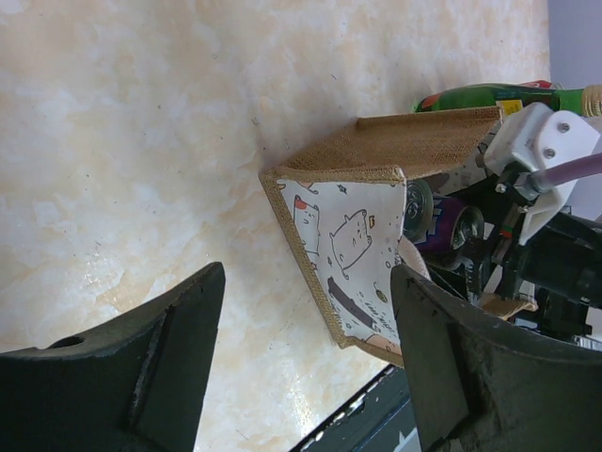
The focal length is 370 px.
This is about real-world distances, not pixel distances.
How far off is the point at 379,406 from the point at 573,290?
0.310 meters

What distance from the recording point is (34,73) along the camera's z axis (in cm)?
23.2

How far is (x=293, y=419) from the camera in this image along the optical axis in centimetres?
39.5

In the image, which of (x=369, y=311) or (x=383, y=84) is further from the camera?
(x=383, y=84)

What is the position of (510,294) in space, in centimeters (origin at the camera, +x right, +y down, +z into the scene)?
(15.9, 5.2, 28.3)

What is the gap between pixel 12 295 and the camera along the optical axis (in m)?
0.238

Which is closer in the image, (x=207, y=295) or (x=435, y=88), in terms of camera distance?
(x=207, y=295)

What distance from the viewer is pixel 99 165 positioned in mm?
259

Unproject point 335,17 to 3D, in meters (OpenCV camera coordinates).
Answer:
(0.030, -0.210, 0.366)

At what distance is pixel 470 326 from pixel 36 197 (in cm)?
26.9

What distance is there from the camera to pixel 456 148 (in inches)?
10.46

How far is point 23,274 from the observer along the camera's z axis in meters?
0.240

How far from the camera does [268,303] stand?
1.176 ft

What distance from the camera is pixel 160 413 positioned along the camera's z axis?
8.6cm

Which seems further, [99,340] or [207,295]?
[207,295]

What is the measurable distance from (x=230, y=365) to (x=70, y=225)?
7.22 inches

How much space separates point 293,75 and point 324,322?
10.11 inches

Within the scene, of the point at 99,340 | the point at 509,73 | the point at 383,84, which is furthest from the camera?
the point at 509,73

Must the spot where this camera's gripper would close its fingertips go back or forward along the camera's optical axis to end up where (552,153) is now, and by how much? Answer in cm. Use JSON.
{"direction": "forward", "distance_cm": 5.1}

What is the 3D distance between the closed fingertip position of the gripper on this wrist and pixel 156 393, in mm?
76

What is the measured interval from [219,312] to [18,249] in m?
0.183

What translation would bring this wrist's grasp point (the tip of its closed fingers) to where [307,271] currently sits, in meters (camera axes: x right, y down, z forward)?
(0.000, 0.026, 0.224)

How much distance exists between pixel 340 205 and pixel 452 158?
3.41 inches

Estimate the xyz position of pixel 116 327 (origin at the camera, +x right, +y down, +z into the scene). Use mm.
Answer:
(-44, 23, 85)

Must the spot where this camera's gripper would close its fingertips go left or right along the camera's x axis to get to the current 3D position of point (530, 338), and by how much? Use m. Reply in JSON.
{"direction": "right", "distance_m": 0.046}

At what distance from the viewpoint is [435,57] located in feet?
1.530

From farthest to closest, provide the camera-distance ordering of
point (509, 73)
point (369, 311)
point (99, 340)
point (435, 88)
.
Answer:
point (509, 73) > point (435, 88) > point (369, 311) > point (99, 340)
